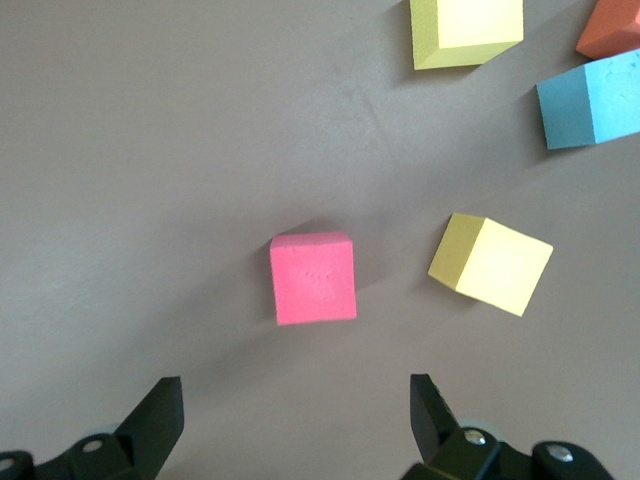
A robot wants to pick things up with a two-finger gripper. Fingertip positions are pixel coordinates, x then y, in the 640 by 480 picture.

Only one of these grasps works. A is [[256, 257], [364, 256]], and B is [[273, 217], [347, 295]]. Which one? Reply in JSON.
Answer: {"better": "A", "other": "finger_hits_object"}

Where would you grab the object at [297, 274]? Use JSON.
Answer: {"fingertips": [[262, 278], [361, 270]]}

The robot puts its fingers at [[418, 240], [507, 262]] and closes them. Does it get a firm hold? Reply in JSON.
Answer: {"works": false, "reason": "finger_hits_object"}

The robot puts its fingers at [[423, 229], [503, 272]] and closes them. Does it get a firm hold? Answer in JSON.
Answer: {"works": false, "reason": "finger_hits_object"}

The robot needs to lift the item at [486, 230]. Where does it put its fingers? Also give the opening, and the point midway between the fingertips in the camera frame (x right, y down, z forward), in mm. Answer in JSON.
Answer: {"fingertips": [[460, 298], [508, 219]], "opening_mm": 78, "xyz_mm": [138, 16, 330]}

